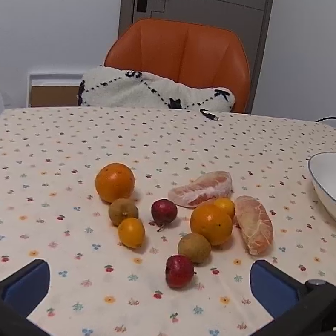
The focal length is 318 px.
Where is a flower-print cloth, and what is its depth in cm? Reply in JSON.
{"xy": [69, 168], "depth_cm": 37.5}
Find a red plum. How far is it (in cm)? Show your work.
Position in the image: (179, 271)
Endpoints: (180, 255), (180, 290)
Span in pixels = 290 - 255 = 35 px
True span ≈ 2.7 cm
Depth = focal length * true span / span in pixels = 318 * 2.7 / 35 = 24.5 cm
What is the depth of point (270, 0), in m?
1.544
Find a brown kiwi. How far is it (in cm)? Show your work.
Position in the image: (194, 247)
Endpoints: (181, 239), (209, 257)
Span in pixels = sqrt((209 - 181)^2 + (257 - 239)^2) = 33 px
True span ≈ 2.8 cm
Depth = focal length * true span / span in pixels = 318 * 2.8 / 33 = 27.0 cm
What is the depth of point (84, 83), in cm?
91.5
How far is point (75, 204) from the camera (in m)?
0.315
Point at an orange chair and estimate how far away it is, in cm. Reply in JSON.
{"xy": [180, 61], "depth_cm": 99.5}
